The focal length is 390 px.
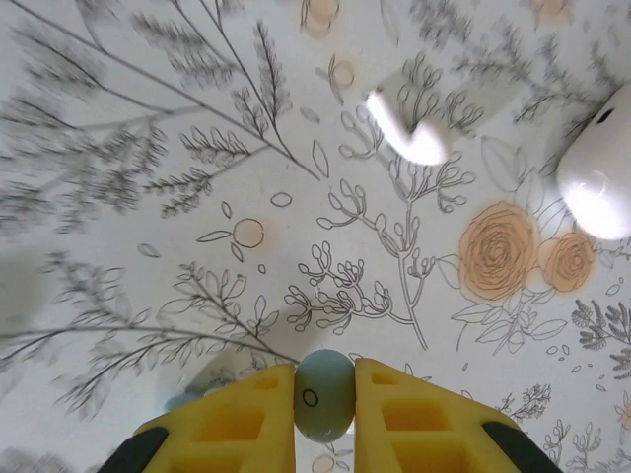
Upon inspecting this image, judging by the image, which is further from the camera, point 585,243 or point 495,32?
point 585,243

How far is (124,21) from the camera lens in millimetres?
94

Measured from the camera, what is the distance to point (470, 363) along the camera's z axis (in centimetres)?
15.4

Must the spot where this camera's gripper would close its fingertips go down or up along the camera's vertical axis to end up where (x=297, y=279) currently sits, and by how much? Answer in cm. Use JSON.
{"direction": "up", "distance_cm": 2.2}

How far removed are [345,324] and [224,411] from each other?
2.58 inches

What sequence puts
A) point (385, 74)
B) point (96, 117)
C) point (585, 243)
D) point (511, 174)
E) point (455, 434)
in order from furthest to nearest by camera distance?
point (585, 243) > point (511, 174) > point (385, 74) > point (96, 117) > point (455, 434)

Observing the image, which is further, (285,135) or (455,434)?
(285,135)

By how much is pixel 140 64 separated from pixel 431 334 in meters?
0.128

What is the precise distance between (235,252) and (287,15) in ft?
0.226

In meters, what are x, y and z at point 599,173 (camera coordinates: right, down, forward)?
(0.101, -0.022, 0.136)

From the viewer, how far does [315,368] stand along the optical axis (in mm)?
86

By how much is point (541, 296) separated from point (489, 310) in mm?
28

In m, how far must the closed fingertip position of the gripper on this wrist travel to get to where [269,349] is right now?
0.034

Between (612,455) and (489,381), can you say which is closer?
(489,381)

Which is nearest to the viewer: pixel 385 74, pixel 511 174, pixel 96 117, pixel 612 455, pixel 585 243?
pixel 96 117

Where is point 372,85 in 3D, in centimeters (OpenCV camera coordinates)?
(1.7, -4.7, 11.9)

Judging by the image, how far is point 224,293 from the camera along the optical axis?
0.114 meters

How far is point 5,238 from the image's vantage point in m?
0.093

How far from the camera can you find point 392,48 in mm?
119

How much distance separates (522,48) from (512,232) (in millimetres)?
67

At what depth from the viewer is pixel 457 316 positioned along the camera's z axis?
14.7cm

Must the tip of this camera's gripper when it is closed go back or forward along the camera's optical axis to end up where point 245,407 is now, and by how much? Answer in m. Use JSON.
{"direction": "back", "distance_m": 0.023}

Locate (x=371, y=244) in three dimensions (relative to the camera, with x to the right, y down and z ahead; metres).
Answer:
(0.018, 0.003, 0.128)

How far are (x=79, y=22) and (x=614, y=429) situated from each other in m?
0.279

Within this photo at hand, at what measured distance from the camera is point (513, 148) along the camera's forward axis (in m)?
0.142

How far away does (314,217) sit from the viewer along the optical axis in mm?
120

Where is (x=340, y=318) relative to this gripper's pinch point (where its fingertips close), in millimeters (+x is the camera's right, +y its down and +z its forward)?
(6, -8, 36)
